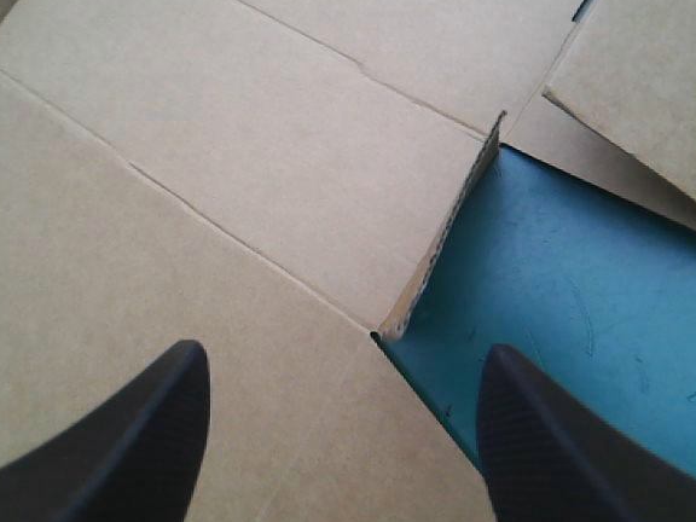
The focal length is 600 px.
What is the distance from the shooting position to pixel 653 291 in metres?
0.236

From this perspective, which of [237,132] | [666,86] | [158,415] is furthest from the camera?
[237,132]

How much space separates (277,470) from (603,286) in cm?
15.8

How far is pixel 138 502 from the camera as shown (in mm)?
86

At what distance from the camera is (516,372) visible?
0.106m

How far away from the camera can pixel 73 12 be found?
32.5cm

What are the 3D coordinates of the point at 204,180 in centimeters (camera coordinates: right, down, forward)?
(-7.1, -4.0, 29.2)

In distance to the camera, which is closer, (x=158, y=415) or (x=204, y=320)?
(x=158, y=415)

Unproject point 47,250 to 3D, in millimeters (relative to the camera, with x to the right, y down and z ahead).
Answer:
(-157, -6, 312)

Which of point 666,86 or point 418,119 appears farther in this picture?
point 418,119

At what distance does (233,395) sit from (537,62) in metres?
0.199

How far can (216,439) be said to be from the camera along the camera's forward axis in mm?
277

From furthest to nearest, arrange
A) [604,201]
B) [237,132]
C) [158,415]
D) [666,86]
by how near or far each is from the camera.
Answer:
[237,132]
[604,201]
[666,86]
[158,415]

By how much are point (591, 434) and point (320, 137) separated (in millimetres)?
213

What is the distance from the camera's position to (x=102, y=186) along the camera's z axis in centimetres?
30.8

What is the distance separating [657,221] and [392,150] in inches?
4.37

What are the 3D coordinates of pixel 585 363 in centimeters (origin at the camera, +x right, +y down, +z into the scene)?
(9.3, 4.0, 23.9)

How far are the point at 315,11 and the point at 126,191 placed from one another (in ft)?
0.432

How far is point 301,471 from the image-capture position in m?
0.265

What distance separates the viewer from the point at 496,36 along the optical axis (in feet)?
0.853

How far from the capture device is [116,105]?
1.020 ft

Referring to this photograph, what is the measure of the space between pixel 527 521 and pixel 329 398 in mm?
171

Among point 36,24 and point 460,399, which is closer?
point 460,399
